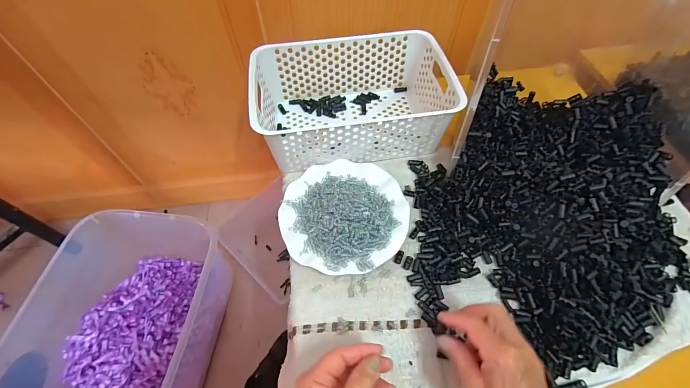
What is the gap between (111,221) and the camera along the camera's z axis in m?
0.803

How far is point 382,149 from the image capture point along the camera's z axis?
1.648ft

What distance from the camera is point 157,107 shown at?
0.699 metres

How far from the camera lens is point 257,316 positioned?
87.0cm

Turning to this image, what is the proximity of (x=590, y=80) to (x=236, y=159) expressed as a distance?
84.0 centimetres

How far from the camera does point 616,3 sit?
0.495m

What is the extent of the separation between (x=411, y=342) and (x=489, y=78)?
0.402 metres

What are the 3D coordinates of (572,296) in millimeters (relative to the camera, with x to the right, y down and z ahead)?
(278, 125, 386)

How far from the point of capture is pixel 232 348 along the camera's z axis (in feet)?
2.707

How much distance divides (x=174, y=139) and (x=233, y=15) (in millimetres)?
359

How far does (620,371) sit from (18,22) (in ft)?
3.341

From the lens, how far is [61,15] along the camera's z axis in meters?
0.540

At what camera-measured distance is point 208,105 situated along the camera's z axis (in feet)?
2.426

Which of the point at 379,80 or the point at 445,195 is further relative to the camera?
the point at 379,80

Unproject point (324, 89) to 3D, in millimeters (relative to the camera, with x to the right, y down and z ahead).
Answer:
(-39, -200, 604)

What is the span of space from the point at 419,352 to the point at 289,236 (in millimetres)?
223

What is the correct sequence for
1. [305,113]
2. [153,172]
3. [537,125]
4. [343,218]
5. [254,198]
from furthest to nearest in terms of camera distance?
[254,198] > [153,172] > [305,113] > [537,125] > [343,218]

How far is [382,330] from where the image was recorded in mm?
392

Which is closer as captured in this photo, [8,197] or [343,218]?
[343,218]

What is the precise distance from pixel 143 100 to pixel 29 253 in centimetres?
66.8

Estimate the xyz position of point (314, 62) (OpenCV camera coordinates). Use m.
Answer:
(-0.053, -0.232, 0.558)

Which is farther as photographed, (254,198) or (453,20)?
(254,198)

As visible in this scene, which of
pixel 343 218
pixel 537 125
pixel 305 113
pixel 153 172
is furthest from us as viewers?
pixel 153 172
